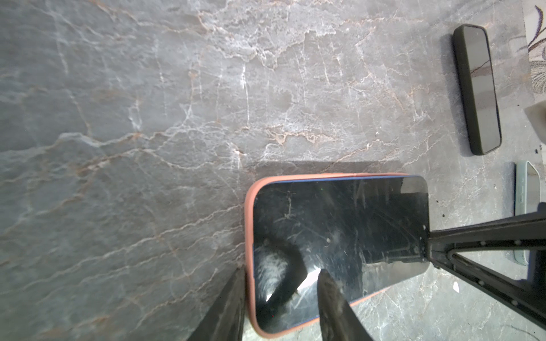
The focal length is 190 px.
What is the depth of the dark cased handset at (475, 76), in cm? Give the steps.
True size ≈ 15.1 cm
Opposite edges: (468, 24), (486, 153)
Size in the image = sqrt((486 - 468)^2 + (153 - 24)^2) = 130 px
Distance = focal length * true size / size in the image = 190 * 15.1 / 130 = 22.1 cm
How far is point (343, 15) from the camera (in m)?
0.148
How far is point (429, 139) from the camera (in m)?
0.193
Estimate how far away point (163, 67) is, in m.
0.089
